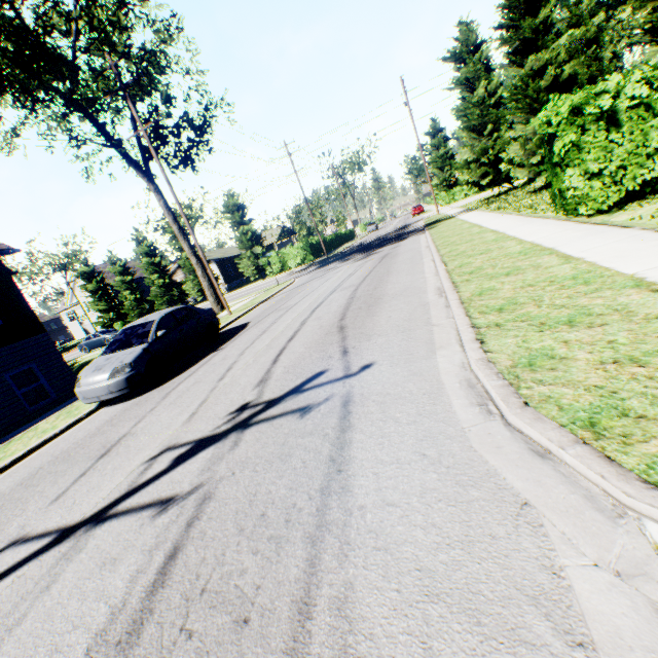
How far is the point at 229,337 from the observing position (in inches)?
440

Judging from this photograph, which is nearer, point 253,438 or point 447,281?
point 253,438

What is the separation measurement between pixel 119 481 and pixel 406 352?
413cm

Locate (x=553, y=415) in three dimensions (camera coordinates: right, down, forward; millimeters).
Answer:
(1634, 632, 2393)

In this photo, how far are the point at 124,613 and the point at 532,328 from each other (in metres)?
4.45

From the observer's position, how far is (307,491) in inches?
107

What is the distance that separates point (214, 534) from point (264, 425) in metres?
1.57

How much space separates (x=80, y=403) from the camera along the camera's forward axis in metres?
9.47

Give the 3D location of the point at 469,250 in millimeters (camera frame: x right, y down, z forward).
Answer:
(4009, -2247, 9398)

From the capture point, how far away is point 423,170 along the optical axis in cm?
7300

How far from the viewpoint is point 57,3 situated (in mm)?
13891

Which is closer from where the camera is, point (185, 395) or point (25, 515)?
point (25, 515)

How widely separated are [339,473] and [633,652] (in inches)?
73.9

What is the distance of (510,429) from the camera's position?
2.54 m

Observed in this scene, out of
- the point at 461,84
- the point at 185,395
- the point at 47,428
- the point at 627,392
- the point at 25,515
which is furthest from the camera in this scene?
the point at 461,84

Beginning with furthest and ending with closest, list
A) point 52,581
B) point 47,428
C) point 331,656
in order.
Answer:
point 47,428 → point 52,581 → point 331,656

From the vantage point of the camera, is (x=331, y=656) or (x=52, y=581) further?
(x=52, y=581)

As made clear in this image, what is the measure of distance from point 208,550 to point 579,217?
10700mm

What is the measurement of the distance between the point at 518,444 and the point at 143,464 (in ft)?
14.6

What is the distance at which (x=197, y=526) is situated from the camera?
111 inches

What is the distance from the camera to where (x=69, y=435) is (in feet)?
23.6

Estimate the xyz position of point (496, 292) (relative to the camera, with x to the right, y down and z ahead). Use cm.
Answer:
(269, -59, 529)

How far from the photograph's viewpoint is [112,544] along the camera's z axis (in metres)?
3.03
